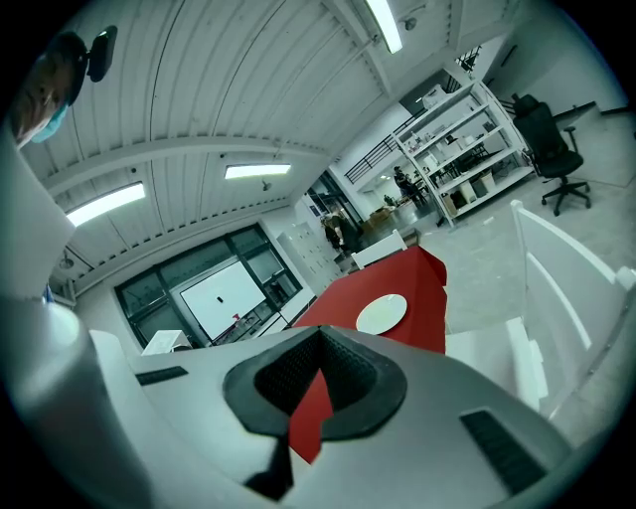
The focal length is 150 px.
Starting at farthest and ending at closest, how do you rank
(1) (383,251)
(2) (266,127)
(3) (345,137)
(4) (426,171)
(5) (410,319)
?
(3) (345,137) → (4) (426,171) → (2) (266,127) → (1) (383,251) → (5) (410,319)

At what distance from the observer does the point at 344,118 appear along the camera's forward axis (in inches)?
86.11

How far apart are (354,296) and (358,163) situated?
5.740 metres

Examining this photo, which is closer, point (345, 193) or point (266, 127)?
point (266, 127)

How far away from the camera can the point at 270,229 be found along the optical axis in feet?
11.201

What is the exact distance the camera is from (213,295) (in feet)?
6.278

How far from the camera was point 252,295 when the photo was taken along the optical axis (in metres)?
2.320

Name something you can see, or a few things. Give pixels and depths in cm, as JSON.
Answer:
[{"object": "table", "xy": [418, 289], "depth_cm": 36.3}, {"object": "plate", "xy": [383, 312], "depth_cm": 35.1}]

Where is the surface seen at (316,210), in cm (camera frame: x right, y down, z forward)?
(-12.4, -138.2, 457.5)

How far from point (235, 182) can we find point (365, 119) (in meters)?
2.721

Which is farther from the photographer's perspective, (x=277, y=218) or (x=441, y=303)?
(x=277, y=218)

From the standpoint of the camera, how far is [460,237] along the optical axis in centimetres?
157.1

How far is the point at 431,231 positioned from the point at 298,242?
267.5cm

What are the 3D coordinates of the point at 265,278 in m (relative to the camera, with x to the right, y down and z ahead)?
(-1.218, 0.542, 3.223)

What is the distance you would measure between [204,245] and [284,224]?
6.349 ft

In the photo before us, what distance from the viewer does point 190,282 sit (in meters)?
2.303

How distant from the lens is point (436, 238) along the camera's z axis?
2050 mm

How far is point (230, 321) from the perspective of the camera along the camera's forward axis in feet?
6.304
